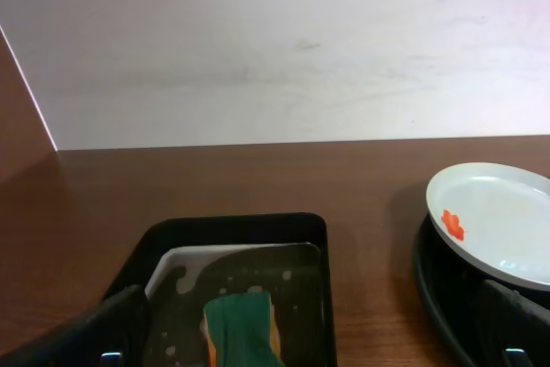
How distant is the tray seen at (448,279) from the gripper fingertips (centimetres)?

25.3 cm

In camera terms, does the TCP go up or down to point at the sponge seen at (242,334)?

down

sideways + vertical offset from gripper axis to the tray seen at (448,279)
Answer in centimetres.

right 12.5 cm; down 14.4 cm

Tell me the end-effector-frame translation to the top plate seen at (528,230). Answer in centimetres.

right 23.4 cm; down 13.3 cm; forward 23.2 cm

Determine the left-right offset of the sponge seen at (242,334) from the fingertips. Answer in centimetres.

left 5.4 cm

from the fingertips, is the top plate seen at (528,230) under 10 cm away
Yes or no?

no

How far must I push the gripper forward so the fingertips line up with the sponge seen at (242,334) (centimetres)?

10.2 cm

